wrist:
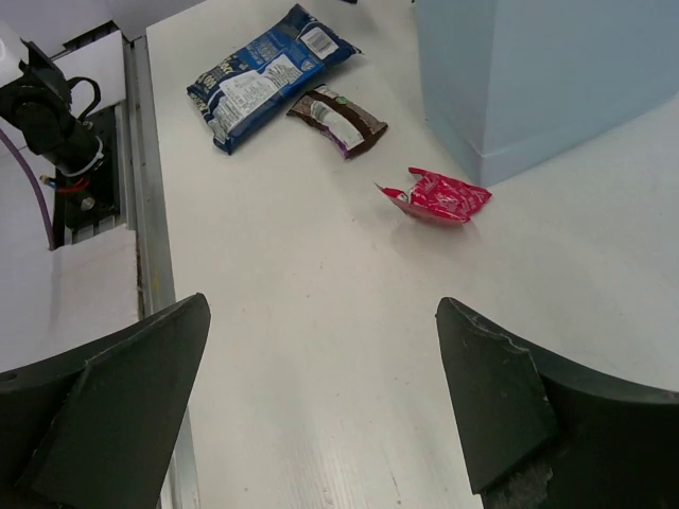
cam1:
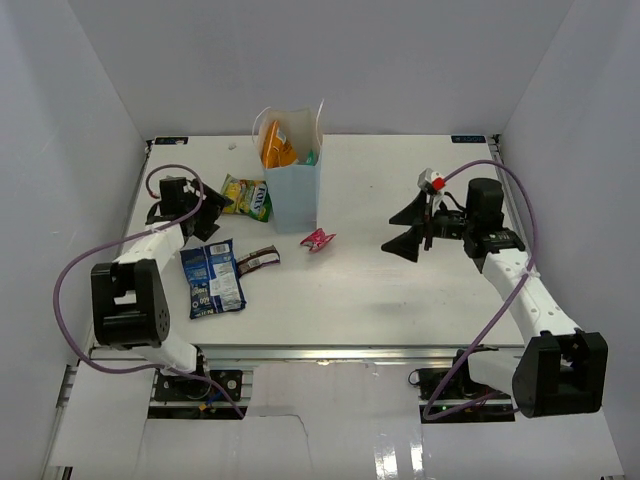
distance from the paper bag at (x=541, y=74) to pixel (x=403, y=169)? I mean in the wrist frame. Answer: approximately 6.4 inches
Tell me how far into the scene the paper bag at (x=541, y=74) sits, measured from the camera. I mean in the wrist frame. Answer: approximately 11.6 inches
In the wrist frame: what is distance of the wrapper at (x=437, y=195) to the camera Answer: approximately 14.6 inches
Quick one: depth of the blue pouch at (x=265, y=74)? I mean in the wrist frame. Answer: approximately 19.7 inches
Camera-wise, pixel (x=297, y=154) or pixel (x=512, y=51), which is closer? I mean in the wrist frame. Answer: pixel (x=512, y=51)
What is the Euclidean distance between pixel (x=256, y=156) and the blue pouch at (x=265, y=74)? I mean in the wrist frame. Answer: approximately 4.0 inches
